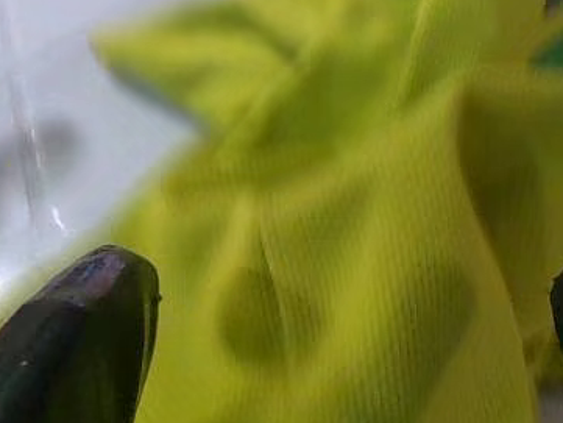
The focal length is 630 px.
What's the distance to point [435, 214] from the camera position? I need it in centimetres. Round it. 11 cm from the camera.
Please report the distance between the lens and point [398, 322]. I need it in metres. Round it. About 0.10 m.
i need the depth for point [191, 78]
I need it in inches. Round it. Depth: 9 in.
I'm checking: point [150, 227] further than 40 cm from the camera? no
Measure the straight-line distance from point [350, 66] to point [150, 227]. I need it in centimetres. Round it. About 7 cm.
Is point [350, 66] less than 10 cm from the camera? no
